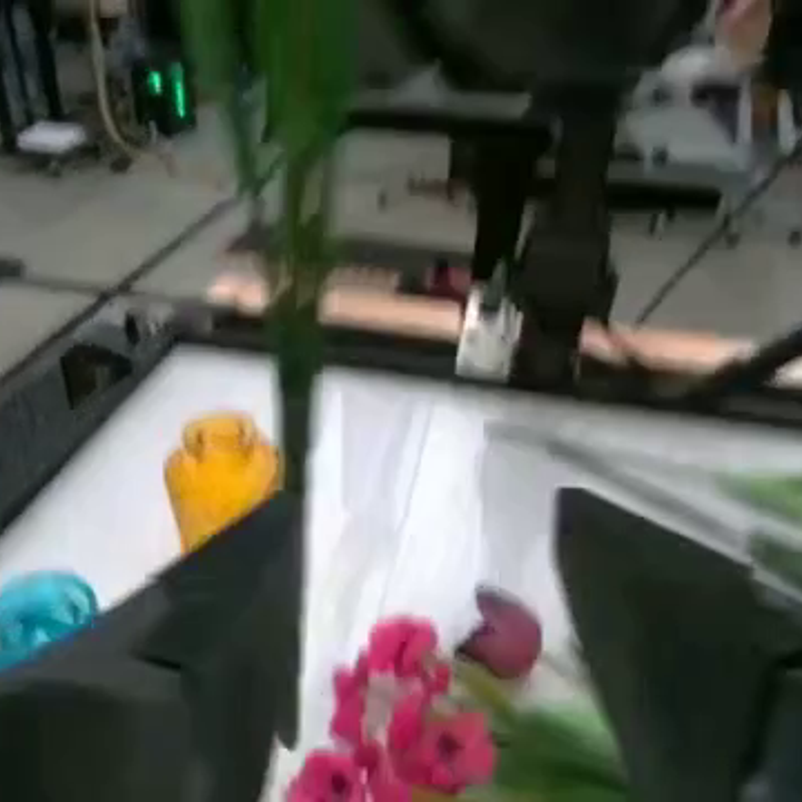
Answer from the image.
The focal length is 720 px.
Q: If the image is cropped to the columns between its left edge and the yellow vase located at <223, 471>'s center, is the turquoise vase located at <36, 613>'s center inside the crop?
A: yes
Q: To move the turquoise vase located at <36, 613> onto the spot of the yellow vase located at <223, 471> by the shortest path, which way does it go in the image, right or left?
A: right
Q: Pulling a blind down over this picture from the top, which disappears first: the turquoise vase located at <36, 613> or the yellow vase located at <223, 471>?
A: the yellow vase
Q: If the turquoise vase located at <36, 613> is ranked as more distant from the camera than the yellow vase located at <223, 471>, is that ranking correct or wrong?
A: wrong
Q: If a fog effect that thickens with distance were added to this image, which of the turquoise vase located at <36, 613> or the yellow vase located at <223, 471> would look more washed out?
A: the yellow vase
